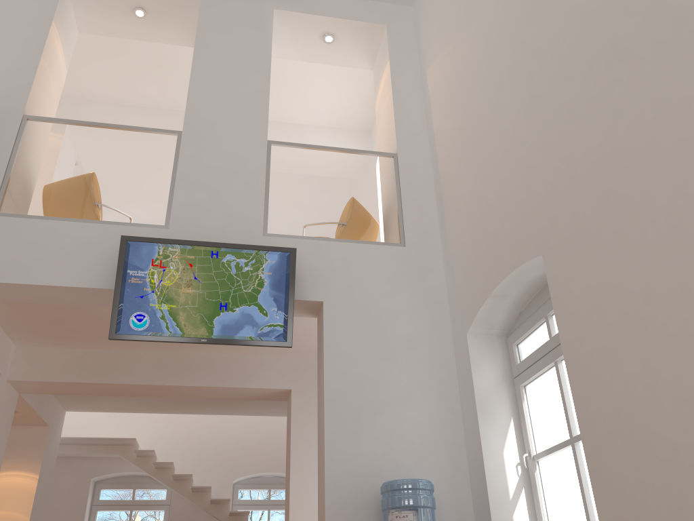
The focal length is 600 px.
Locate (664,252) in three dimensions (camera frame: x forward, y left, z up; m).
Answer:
(2.66, -1.41, 0.04)

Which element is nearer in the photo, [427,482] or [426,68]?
[427,482]

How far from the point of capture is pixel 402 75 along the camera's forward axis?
663cm

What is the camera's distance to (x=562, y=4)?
3704mm

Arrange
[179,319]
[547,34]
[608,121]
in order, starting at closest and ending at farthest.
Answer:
[608,121] < [547,34] < [179,319]

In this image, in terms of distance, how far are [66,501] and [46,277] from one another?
6519 millimetres

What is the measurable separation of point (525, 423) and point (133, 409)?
664 centimetres

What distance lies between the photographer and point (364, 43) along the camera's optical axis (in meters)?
7.22

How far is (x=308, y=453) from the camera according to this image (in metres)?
6.86

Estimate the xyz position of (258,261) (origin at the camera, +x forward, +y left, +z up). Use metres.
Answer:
(4.90, 0.72, -0.01)

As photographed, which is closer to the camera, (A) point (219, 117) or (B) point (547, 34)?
(B) point (547, 34)

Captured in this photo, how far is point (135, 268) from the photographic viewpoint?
4697mm

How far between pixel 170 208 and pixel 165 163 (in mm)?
501

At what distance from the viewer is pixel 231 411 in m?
9.39

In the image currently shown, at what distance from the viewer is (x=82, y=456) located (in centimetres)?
1000

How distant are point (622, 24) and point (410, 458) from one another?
324cm

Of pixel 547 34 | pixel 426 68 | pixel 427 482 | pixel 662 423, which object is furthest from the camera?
pixel 426 68

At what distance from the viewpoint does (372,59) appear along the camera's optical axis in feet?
24.4

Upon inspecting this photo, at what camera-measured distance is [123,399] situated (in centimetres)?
872

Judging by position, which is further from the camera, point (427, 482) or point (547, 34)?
point (427, 482)

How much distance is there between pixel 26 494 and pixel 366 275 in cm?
589

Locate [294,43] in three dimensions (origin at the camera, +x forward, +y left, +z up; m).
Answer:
(7.19, 0.63, 2.59)

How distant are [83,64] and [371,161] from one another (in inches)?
175
